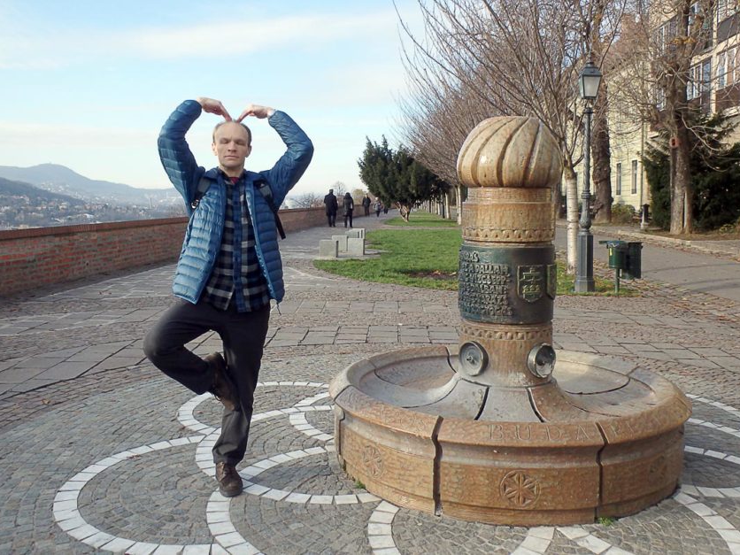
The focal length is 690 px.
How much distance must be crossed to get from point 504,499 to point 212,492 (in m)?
1.58

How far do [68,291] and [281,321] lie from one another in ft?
16.7

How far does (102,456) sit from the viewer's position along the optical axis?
4368 millimetres

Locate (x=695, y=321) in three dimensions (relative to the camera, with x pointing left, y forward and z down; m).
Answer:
(-4.54, 9.63, 0.62)

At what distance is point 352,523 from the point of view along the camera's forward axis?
11.3ft

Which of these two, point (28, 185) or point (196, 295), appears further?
point (28, 185)

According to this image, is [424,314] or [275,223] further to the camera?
[424,314]

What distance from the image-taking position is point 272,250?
3.64 metres

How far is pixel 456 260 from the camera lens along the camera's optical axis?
17.9 metres

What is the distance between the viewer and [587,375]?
518 cm

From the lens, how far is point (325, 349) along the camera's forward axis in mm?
7783

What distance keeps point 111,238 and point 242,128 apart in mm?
13210

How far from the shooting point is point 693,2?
19.0m

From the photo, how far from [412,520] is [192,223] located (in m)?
1.89

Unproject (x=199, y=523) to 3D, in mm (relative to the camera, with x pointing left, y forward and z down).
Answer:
(847, 3436, 1224)

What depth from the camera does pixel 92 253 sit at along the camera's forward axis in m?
14.8

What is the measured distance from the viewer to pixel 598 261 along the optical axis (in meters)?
18.8

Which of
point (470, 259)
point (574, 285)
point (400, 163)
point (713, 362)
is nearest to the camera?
point (470, 259)

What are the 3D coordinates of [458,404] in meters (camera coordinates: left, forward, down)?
(-0.54, 4.24, 0.78)

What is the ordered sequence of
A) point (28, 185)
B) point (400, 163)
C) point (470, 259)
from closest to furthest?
1. point (470, 259)
2. point (28, 185)
3. point (400, 163)

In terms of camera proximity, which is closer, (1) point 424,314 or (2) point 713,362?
(2) point 713,362

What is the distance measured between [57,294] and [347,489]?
9.76m

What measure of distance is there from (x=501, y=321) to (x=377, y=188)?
4488 centimetres
